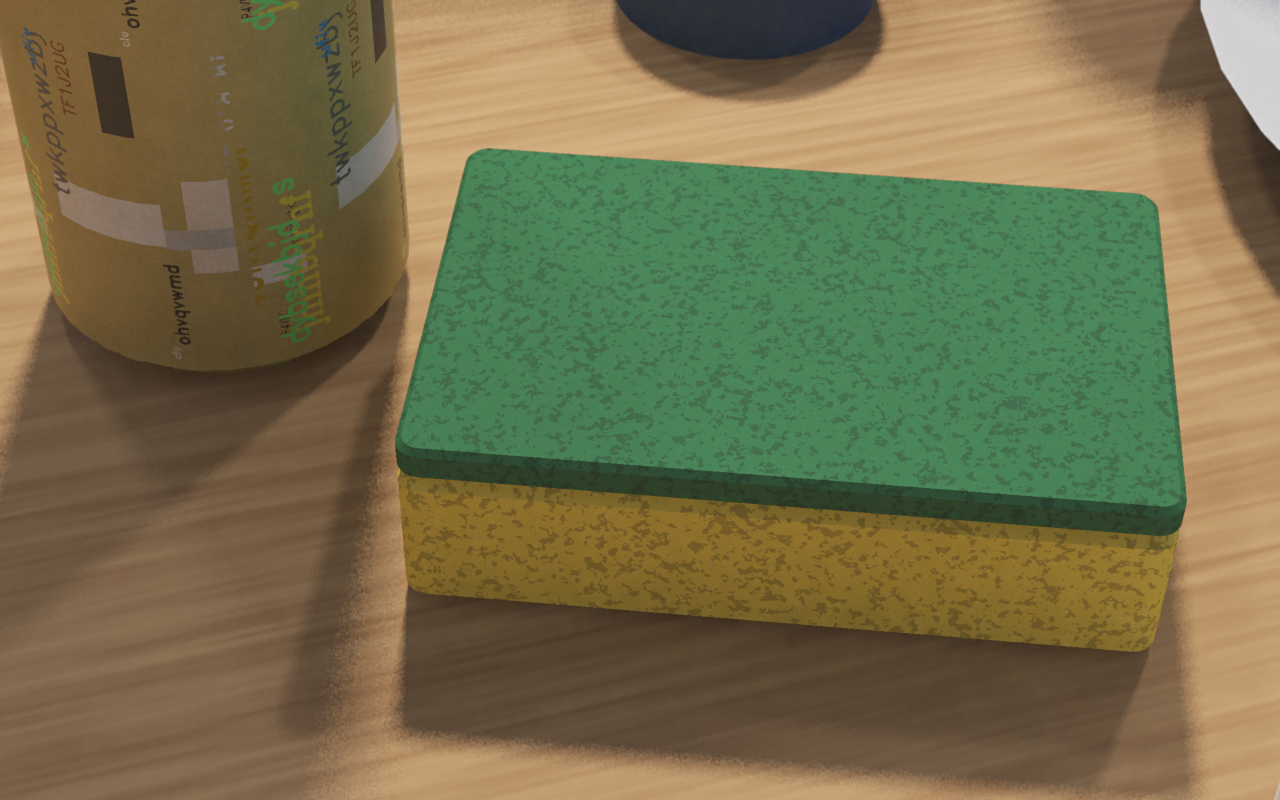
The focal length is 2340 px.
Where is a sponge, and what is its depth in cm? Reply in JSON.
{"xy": [797, 400], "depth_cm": 34.7}
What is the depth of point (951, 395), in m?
0.348
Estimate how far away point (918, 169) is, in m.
0.441
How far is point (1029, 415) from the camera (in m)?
0.345
